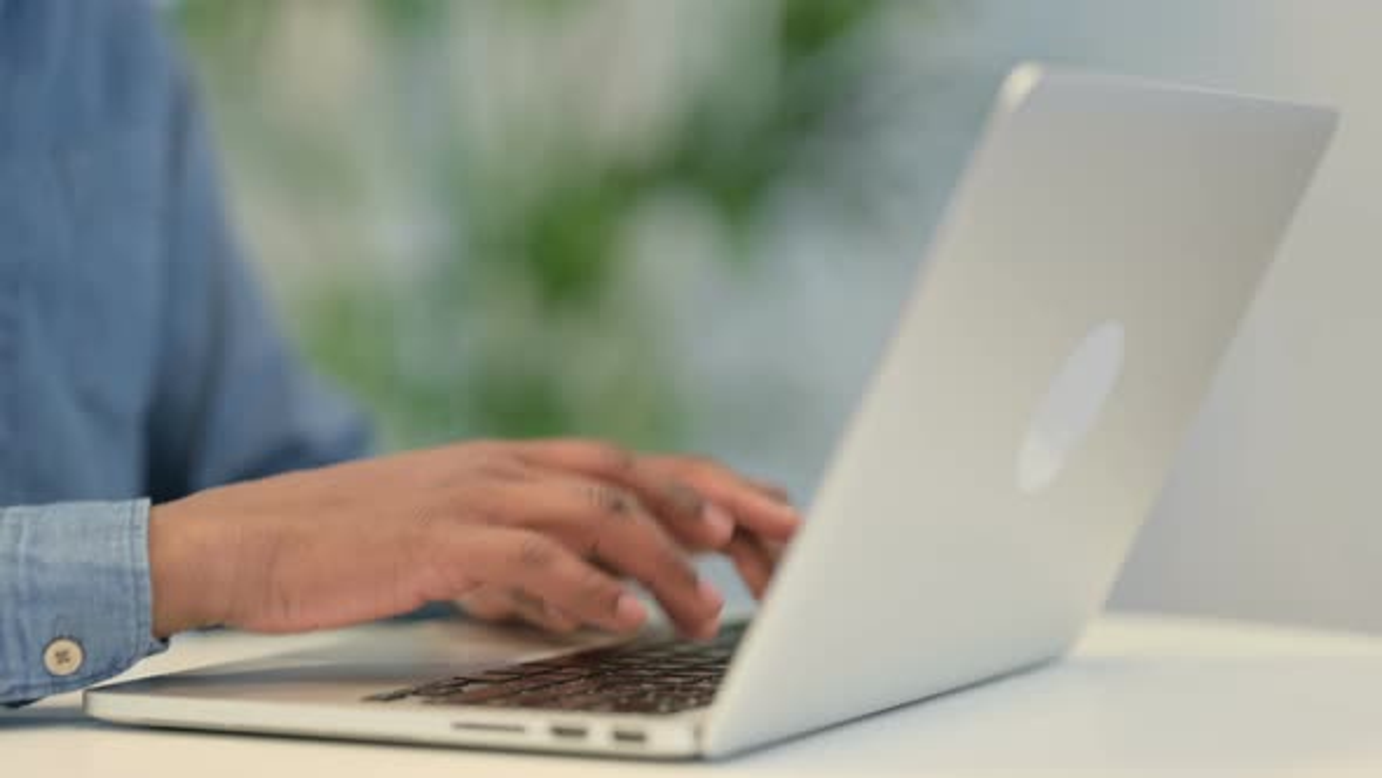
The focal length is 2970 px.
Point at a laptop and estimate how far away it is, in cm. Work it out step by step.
Position in the image: (912, 479)
Endpoints: (134, 722), (1333, 123)
Apparent size = √((1333 − 134)² + (722 − 123)²) = 1340 px
Actual size ≈ 38.0 cm
Distance = focal length × actual size ÷ apparent size = 2970 × 38.0 ÷ 1340 = 84.2 cm
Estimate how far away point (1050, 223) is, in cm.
79.2
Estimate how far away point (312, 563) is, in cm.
89.5
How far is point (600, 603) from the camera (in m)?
0.91
